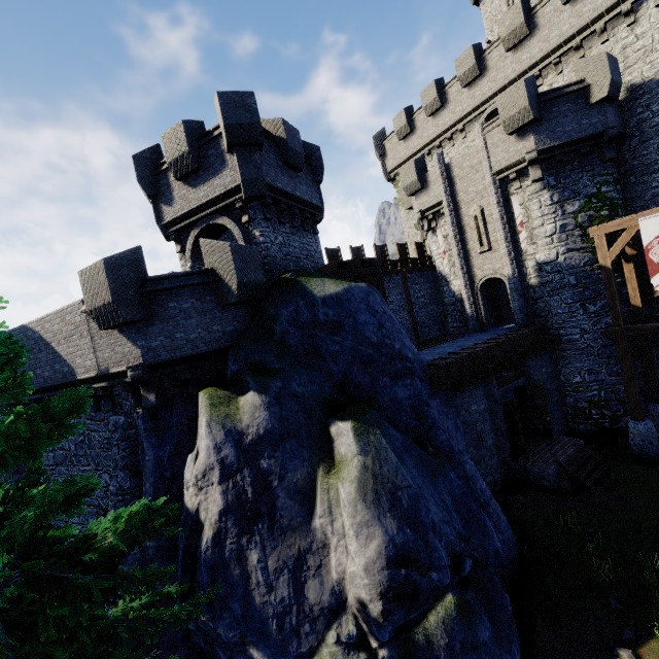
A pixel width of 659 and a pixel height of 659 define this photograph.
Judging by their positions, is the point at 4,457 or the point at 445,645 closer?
the point at 4,457

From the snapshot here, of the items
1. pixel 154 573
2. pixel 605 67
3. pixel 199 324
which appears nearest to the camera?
pixel 154 573

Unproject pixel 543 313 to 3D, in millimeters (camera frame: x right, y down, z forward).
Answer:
(11297, -844, 17422)

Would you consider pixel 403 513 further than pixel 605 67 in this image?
No

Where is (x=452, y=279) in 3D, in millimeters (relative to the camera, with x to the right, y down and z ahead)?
(8052, -3268, 21562)

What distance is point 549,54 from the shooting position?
1803 centimetres

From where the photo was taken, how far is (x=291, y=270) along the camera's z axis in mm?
13070

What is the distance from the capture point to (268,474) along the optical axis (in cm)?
812

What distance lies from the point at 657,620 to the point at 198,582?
34.3ft

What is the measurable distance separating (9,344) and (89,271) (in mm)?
4680

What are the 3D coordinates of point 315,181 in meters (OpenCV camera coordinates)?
(-0.70, -7.48, 16.67)

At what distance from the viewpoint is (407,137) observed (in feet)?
87.5

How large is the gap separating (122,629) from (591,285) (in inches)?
820

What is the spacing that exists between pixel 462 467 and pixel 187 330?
9.69 meters

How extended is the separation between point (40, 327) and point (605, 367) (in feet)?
81.2

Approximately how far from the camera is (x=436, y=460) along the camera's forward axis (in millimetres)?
9539

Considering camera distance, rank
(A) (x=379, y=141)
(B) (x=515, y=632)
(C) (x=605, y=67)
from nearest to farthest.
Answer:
1. (B) (x=515, y=632)
2. (C) (x=605, y=67)
3. (A) (x=379, y=141)

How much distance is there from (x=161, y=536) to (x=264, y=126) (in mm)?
15572

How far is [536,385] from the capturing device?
15.2 m

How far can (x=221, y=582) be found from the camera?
7.28 meters

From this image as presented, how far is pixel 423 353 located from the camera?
1625 cm

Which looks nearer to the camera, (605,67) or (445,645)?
(445,645)

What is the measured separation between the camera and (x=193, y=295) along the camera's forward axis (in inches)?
405
